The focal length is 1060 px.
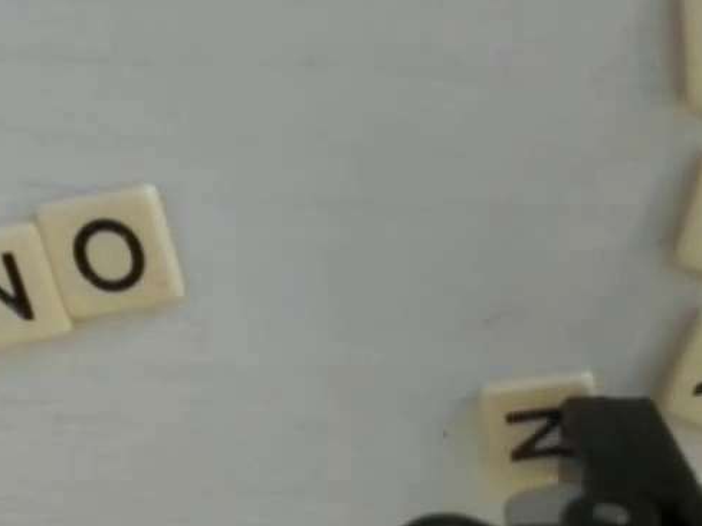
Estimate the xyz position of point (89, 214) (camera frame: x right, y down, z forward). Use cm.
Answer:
(-4.1, -0.7, 17.1)

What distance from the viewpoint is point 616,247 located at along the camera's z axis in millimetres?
168

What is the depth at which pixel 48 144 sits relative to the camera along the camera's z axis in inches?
6.69

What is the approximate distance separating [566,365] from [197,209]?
66mm

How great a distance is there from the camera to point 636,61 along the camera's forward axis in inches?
6.26

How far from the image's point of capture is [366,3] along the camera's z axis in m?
0.160

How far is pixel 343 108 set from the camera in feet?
0.540

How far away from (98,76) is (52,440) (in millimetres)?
64

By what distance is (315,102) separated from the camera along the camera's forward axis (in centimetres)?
16.5

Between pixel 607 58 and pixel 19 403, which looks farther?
pixel 19 403

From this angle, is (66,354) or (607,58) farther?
(66,354)

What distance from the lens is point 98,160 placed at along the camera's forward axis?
0.170 meters

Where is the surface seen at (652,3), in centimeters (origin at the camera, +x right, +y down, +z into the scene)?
(4.5, -3.8, 15.7)

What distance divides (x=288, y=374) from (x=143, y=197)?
3.8 cm

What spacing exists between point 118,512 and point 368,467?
4.6 centimetres

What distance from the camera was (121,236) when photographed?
0.563ft

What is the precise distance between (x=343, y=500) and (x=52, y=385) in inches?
2.11

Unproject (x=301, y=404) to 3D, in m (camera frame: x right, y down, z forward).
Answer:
(-0.008, 0.024, 0.181)

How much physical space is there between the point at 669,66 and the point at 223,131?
69 millimetres

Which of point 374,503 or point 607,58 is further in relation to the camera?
point 374,503

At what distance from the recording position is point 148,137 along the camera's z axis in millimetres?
168
